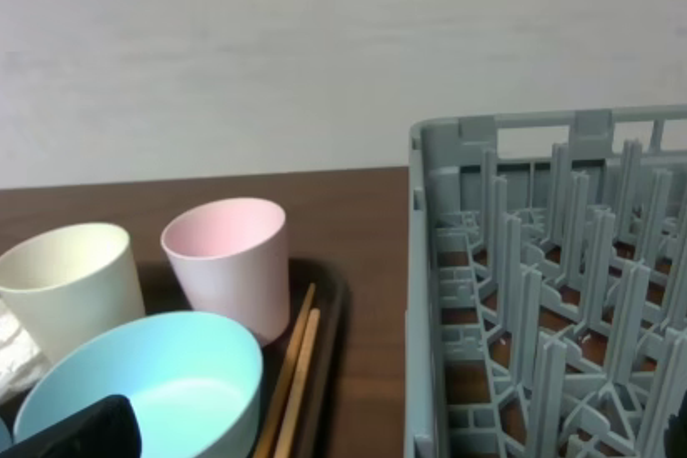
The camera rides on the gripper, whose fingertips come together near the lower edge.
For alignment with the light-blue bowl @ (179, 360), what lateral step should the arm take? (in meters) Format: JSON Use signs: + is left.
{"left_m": 0.136}
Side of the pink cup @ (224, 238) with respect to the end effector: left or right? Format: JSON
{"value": "left"}
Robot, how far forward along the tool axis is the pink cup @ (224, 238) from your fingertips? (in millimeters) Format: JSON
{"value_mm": 271}
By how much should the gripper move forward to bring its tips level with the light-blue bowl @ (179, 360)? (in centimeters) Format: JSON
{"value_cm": 20.2}
